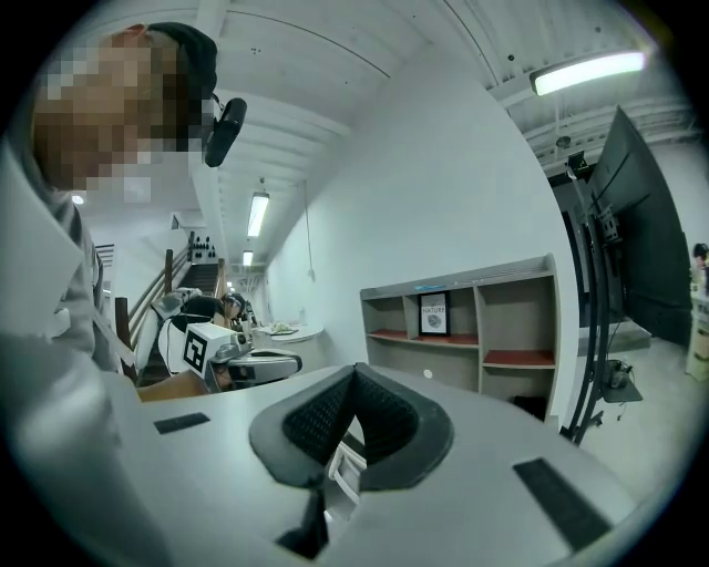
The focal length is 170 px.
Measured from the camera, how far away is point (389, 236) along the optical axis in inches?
36.99

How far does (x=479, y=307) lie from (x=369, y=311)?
616mm

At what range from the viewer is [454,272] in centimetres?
65.7

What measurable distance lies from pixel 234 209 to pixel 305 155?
1514mm

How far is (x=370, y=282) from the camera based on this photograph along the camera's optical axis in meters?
1.095

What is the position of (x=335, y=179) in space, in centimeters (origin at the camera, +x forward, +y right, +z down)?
(139.2, -18.4, -95.1)

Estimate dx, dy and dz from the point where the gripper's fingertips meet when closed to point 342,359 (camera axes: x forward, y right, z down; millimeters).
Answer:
(1320, -104, 625)

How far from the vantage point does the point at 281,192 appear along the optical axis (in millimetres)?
2119

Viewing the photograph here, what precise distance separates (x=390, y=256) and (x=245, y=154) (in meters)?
1.851

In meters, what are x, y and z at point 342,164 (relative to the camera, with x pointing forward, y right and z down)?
(1.278, -0.107, -1.035)

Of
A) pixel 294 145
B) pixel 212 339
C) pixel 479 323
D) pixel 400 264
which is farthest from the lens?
pixel 294 145

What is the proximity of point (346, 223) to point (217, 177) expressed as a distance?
1.639m

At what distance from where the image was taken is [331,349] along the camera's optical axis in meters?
1.583

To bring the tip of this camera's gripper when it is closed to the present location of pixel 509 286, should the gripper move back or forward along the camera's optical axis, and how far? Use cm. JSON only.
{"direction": "forward", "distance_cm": 37.9}

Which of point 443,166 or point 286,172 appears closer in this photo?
point 443,166

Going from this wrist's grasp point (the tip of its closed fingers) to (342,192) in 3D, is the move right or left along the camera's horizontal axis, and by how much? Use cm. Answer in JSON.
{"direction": "left", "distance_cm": 9.6}

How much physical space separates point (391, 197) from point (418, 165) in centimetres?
23.1

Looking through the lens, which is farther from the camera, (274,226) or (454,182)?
(274,226)

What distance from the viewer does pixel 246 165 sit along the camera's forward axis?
147.1cm

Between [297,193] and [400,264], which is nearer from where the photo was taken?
[400,264]

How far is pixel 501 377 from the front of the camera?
1.615 ft

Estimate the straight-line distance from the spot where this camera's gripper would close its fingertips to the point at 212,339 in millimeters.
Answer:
213

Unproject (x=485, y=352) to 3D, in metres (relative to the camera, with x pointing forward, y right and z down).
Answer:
(0.500, 0.479, 0.254)

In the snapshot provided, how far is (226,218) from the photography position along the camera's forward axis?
92.66 inches

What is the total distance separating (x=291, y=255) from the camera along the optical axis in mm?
2437

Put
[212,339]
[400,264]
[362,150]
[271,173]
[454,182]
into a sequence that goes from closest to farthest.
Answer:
[212,339]
[454,182]
[400,264]
[362,150]
[271,173]

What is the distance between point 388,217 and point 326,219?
803 millimetres
